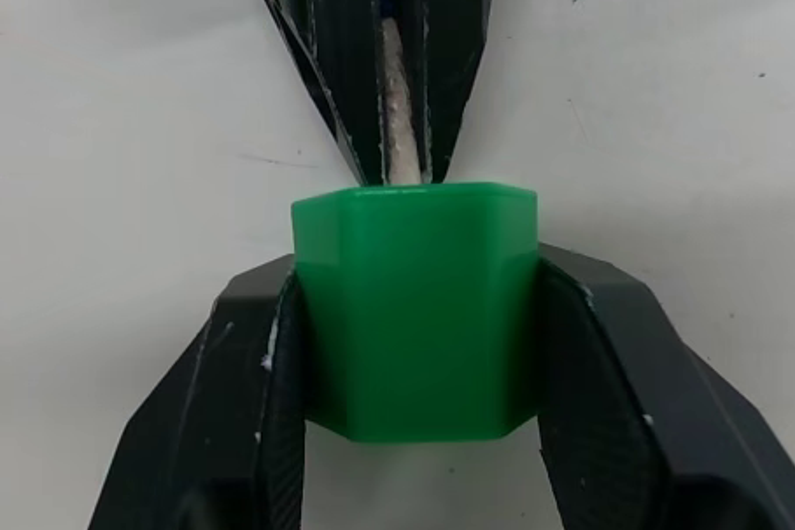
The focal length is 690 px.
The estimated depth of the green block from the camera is 7.7 cm.
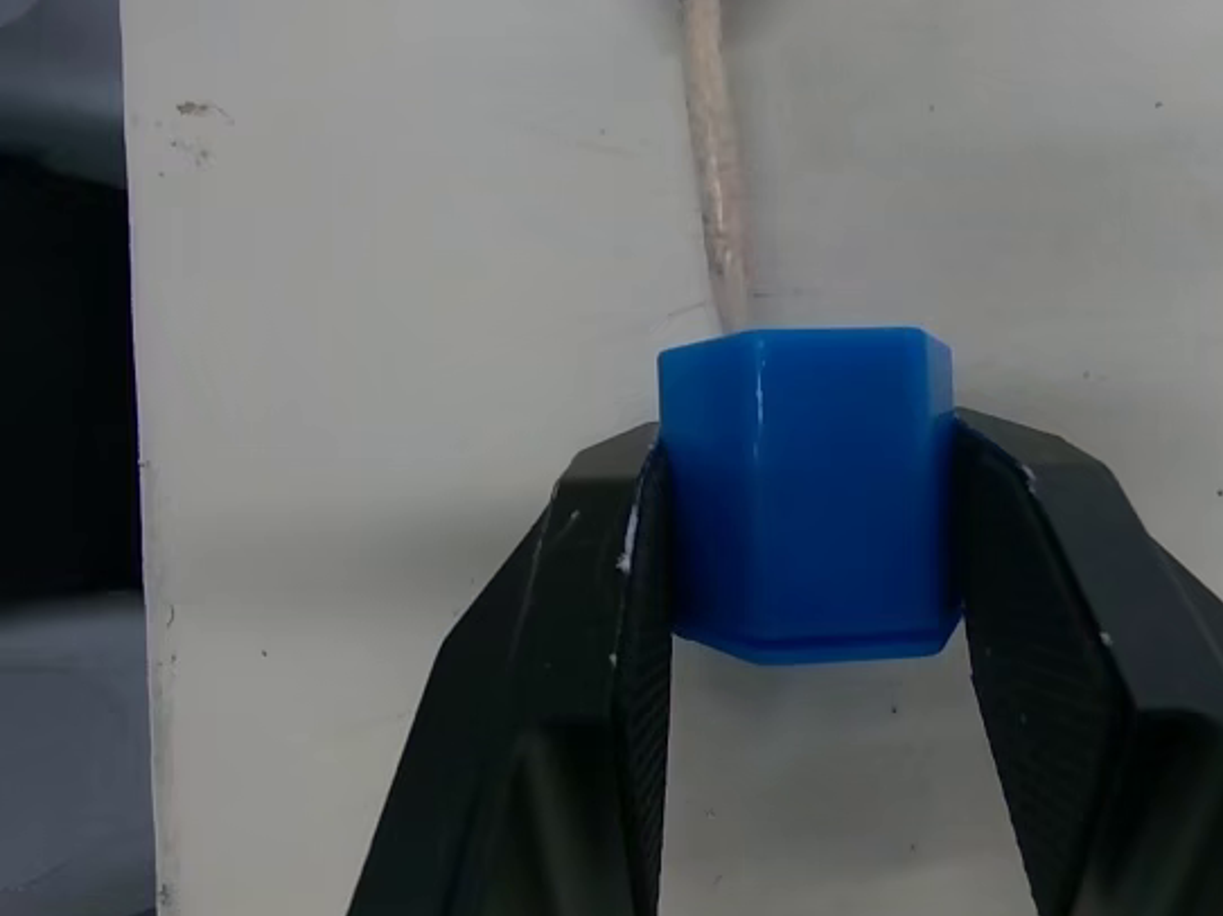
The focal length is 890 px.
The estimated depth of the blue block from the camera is 8.2 cm.
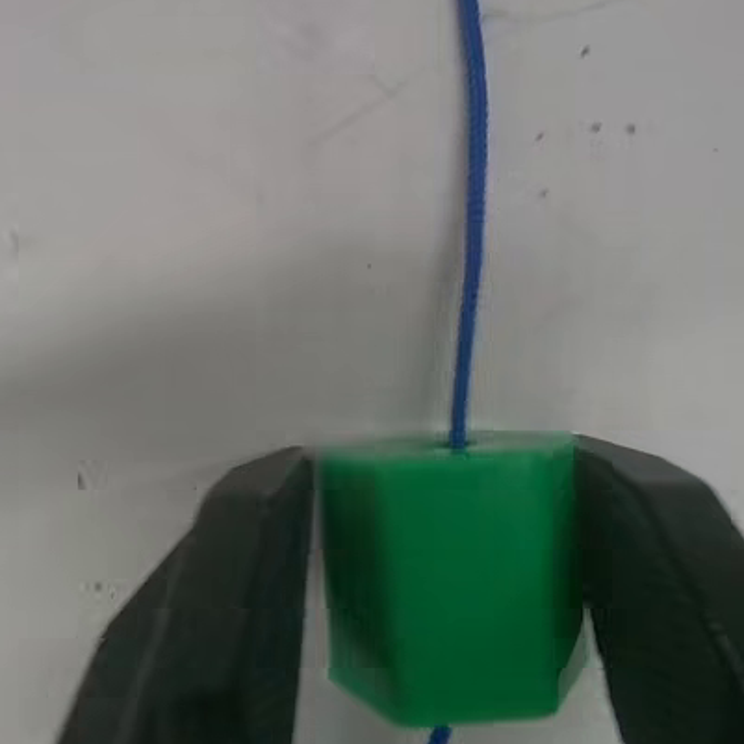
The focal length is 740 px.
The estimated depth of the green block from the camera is 8.1 cm.
